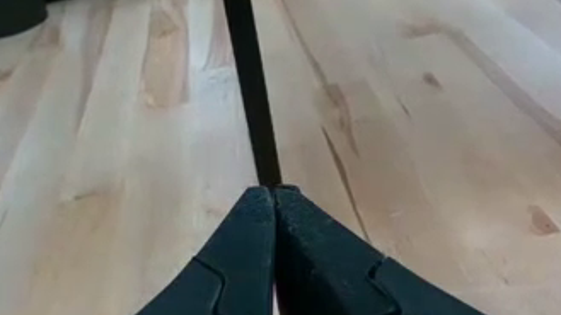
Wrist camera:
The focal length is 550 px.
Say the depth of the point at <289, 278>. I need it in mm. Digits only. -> 92
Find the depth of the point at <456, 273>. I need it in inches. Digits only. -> 10.4
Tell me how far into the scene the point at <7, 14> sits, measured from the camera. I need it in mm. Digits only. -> 591
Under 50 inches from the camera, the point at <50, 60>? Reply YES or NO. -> YES
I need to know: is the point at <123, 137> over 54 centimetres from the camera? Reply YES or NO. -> NO
